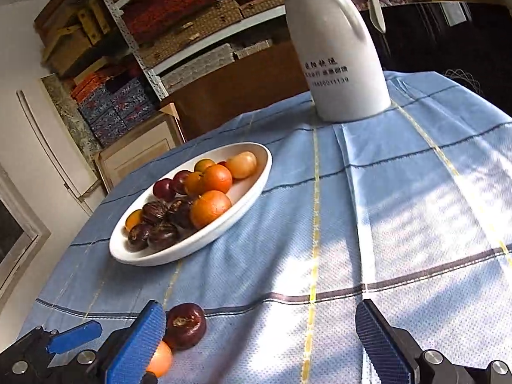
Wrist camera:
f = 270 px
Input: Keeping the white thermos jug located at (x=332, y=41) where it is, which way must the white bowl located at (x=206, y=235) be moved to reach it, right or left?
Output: Right.
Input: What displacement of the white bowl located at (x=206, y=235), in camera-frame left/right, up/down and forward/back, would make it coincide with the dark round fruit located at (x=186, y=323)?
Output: 0.6cm left, 6.9cm down, 5.5cm back.
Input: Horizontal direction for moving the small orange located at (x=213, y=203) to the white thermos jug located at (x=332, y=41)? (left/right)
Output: Right.
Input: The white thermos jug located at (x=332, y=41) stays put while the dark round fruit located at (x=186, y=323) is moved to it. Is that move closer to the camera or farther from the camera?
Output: Farther.
